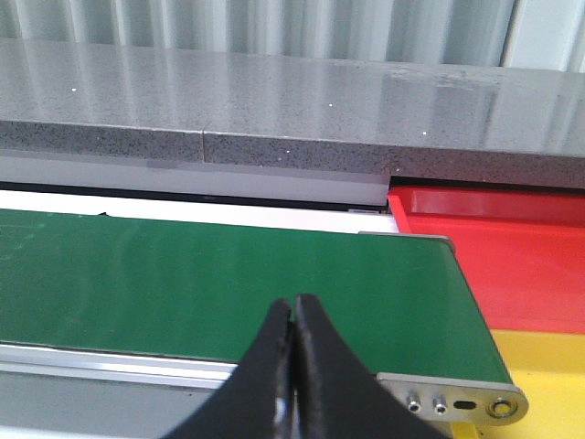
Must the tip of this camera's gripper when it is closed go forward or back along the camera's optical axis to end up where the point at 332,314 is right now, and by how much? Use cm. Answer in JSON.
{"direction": "forward", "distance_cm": 16.9}

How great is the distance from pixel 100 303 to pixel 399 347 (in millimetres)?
187

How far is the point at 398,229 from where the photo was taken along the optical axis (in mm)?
474

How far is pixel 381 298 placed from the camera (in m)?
0.301

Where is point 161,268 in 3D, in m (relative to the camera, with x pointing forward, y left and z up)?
(0.321, 0.091, -0.042)

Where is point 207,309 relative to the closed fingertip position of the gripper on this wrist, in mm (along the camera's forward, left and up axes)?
(168, 55, -31)

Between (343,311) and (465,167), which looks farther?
(465,167)

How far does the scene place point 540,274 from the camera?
0.447 metres

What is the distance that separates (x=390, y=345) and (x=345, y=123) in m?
0.357

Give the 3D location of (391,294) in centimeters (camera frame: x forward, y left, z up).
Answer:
(30.5, -6.9, -5.8)

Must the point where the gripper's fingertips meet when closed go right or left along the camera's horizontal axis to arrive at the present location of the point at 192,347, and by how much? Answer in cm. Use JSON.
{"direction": "left", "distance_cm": 5.8}

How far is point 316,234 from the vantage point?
369 mm

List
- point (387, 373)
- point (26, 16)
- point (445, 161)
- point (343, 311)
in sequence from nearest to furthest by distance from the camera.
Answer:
point (387, 373), point (343, 311), point (445, 161), point (26, 16)

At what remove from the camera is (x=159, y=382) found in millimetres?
256

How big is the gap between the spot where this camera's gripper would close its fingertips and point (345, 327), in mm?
166

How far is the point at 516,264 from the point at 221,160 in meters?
0.339

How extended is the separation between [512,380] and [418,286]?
0.085 metres

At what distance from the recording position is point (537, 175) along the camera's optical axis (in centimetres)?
50.3

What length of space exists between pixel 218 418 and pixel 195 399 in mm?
214

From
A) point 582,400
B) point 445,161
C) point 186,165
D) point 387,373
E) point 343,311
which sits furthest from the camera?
point 186,165

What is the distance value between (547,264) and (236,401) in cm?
47.9

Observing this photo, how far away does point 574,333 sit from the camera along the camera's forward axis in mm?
330

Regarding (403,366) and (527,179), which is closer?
(403,366)

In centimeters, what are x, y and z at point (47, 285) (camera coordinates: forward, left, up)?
(30.1, 16.0, -5.1)

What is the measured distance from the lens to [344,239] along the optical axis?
365 mm

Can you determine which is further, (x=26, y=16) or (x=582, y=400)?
(x=26, y=16)

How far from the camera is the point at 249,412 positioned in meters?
0.068
